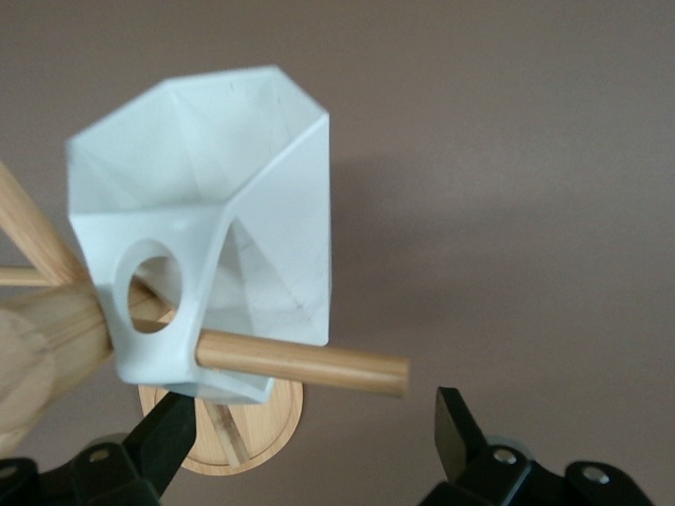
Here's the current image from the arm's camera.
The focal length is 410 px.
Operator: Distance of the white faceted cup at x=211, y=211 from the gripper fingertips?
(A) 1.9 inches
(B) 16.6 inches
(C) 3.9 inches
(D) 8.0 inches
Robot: (C)
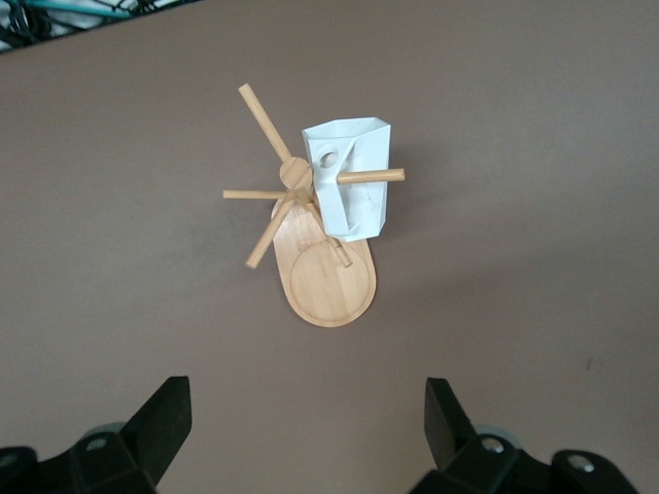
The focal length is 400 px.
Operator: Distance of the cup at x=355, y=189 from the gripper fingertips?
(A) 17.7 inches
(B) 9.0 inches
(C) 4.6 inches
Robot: (B)
